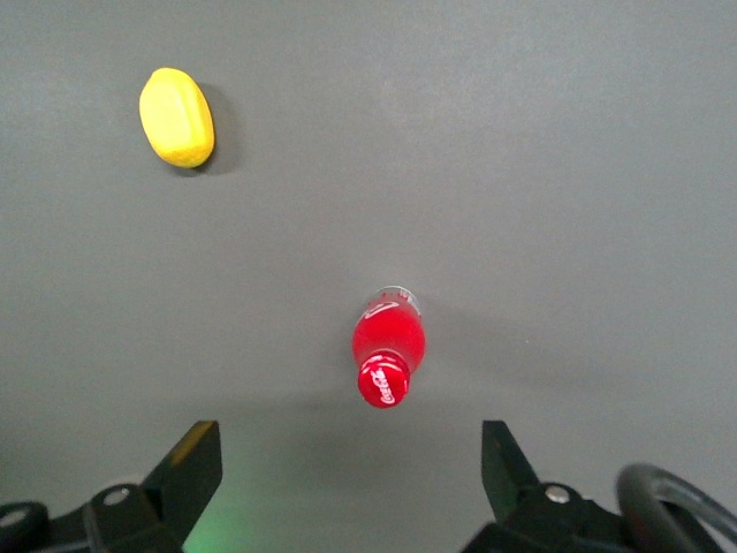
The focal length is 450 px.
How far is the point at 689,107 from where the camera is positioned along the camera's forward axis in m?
0.378

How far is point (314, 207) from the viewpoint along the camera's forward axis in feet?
1.331

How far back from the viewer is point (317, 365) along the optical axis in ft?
1.389

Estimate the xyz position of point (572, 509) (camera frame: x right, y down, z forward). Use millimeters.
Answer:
(41, 48, 90)

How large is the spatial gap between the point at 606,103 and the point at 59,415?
599 millimetres

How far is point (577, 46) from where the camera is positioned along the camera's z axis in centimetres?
37.7

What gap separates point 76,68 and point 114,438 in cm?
35.7

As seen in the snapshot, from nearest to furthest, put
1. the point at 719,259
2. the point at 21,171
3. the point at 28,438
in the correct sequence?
the point at 719,259 < the point at 21,171 < the point at 28,438

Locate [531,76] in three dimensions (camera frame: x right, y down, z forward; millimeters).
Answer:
(136, -174, 382)

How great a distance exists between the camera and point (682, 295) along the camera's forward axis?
15.62 inches

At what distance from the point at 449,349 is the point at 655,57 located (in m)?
0.309

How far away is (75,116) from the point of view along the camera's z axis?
0.408 meters

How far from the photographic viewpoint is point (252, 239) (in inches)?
16.23

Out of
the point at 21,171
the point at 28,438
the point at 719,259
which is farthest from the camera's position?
the point at 28,438

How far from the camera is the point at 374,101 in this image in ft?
1.286

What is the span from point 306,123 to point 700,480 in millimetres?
496

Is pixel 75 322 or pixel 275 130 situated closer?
pixel 275 130

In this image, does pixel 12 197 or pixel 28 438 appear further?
pixel 28 438

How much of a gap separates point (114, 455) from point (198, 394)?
0.114 m

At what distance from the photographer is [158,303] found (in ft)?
1.395

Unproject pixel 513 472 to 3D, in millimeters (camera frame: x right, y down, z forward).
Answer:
(33, 47, 106)

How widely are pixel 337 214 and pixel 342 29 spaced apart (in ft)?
0.530

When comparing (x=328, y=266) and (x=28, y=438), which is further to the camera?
(x=28, y=438)
